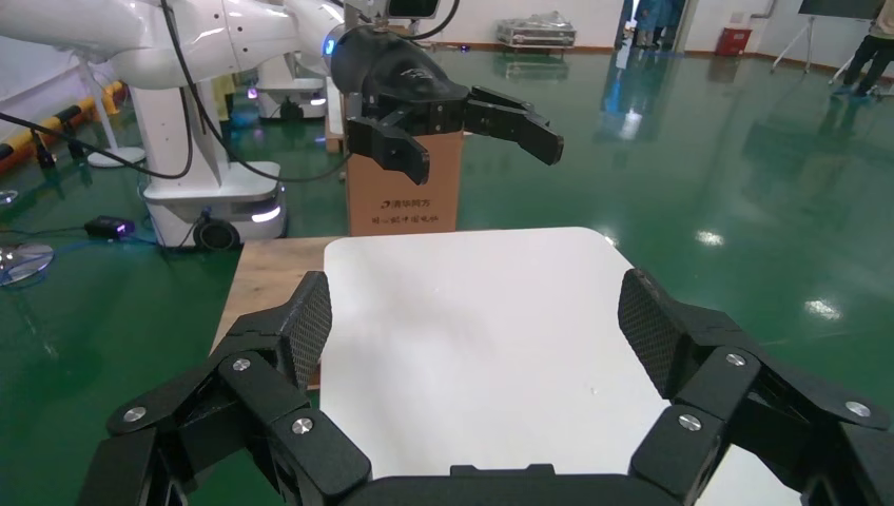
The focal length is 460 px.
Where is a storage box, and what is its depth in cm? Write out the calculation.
Position in the image: (395, 206)
Edge pixels: (347, 187), (458, 181)
Size in pixels = √((458 - 347)² + (187 - 181)²) = 111 px
Actual size ≈ 44.8 cm
Depth = focal length × actual size / size in pixels = 460 × 44.8 / 111 = 185.7 cm
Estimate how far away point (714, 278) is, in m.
2.440
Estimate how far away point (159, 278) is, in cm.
235.9
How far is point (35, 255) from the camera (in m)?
2.526
